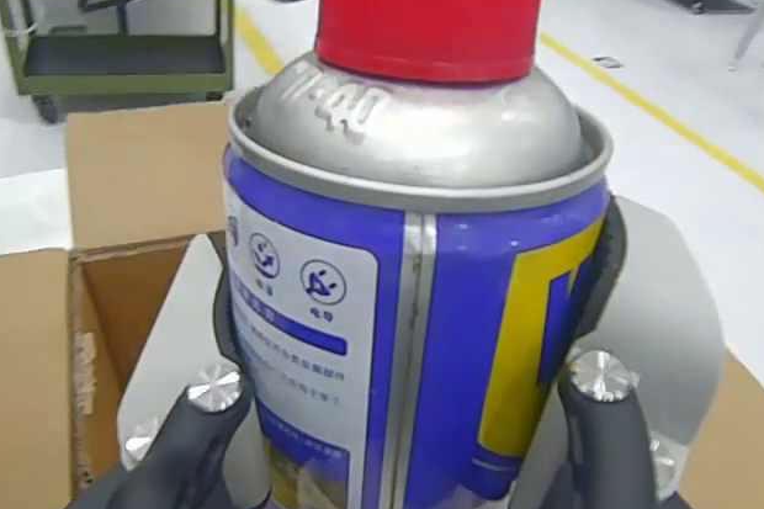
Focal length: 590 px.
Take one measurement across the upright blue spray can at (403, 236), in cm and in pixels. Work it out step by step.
Physical size ≈ 6.5 cm
Endpoints: (226, 239), (624, 234)
Apparent size = sqrt((624 - 226)^2 + (239 - 234)^2) = 398 px
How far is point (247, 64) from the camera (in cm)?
229.1
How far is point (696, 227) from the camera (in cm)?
190.3
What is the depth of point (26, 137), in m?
1.712
